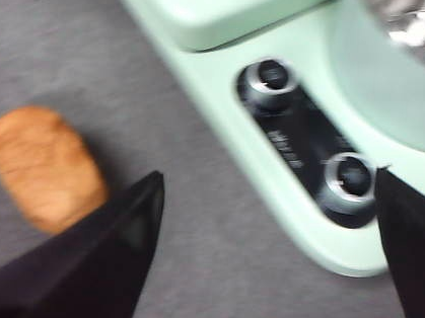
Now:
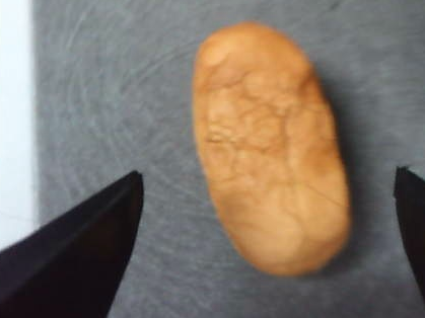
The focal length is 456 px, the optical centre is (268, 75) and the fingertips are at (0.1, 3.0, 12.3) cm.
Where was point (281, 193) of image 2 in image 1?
[55, 182]
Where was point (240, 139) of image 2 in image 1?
[25, 164]
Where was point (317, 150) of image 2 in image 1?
[71, 154]
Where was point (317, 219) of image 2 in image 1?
[80, 186]
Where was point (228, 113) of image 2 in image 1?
[15, 155]
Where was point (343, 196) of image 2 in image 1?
[93, 171]
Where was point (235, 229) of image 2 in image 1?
[34, 211]
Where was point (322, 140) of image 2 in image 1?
[73, 149]
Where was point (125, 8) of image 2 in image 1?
out of view
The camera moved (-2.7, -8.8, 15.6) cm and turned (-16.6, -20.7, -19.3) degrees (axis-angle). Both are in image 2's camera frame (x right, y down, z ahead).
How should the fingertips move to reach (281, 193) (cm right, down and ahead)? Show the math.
Same point in image 1: (55, 182)
Lens distortion: small
Corrected for the turn = (55, 182) rotated by (16.6, 20.7, 19.3) degrees = (233, 3)
Parallax in y = 3 − 193 = -190 px
Pixels from centre = 3 − 75 = -72 px
Depth = (focal length × move down − pixels from centre × move ahead) ÷ parallax = (456 × (-8.8) − (-72) × 15.6) ÷ (-190) = (-4012.8 − (-1123.2)) ÷ (-190) = -2889.6 ÷ (-190) = 15.2 cm
Right of the camera = (x − centre x) × depth ÷ focal length = (281 − 268) × 15.2 ÷ 456 = 0.4 cm
Down from the camera = (y − centre y) × depth ÷ focal length = (193 − 75) × 15.2 ÷ 456 = 3.9 cm
Offset = (right, down, depth) − fingertips = (0.4, 3.9, 15.2) − (0.1, 3.0, 12.3) = (0.3, 0.9, 2.9) cm
Between the fingers? no
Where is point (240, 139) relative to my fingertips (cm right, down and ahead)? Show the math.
Same point in image 1: (25, 164)
Lens distortion: small
Corrected for the turn = (25, 164) rotated by (16.6, 20.7, 19.3) degrees = (214, -21)
Parallax in y = -21 − 139 = -160 px
Pixels from centre = -21 − 75 = -96 px
Depth = (focal length × move down − pixels from centre × move ahead) ÷ parallax = (456 × (-8.8) − (-96) × 15.6) ÷ (-160) = (-4012.8 − (-1497.6)) ÷ (-160) = -2515.2 ÷ (-160) = 15.7 cm
Right of the camera = (x − centre x) × depth ÷ focal length = (240 − 268) × 15.7 ÷ 456 = -1.0 cm
Down from the camera = (y − centre y) × depth ÷ focal length = (139 − 75) × 15.7 ÷ 456 = 2.2 cm
Offset = (right, down, depth) − fingertips = (-1.0, 2.2, 15.7) − (0.1, 3.0, 12.3) = (-1.1, -0.8, 3.4) cm
Between the fingers? no
